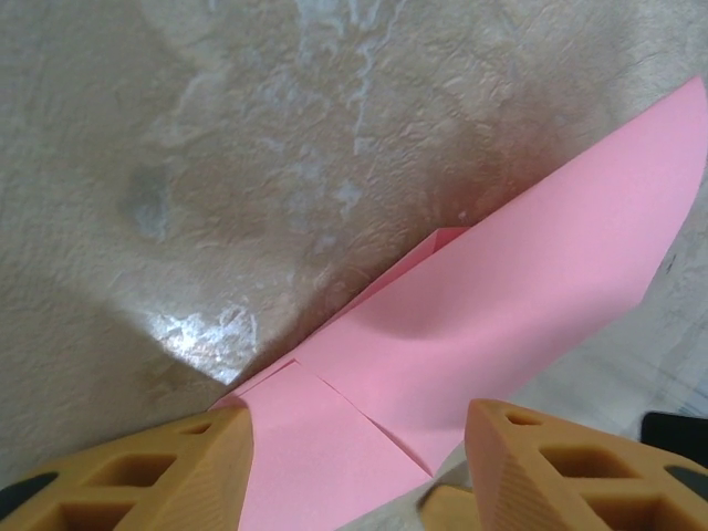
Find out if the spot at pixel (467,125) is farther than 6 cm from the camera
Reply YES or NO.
YES.
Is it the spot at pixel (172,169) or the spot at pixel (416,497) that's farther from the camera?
The spot at pixel (416,497).
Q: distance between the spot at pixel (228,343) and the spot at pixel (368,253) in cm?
Around 3 cm.
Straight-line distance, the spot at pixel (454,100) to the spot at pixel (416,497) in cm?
Around 15 cm.
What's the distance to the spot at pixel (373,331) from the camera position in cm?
Around 10 cm.
